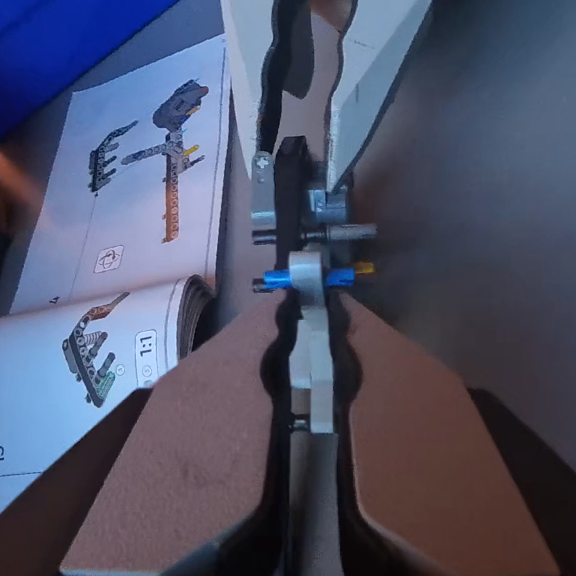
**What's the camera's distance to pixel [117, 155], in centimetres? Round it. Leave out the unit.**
33

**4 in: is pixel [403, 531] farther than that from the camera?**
no

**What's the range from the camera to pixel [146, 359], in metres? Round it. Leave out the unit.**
0.20

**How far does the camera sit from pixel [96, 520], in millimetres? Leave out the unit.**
69

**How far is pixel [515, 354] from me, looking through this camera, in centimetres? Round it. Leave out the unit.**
18

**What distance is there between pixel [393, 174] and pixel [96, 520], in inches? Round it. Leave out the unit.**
8

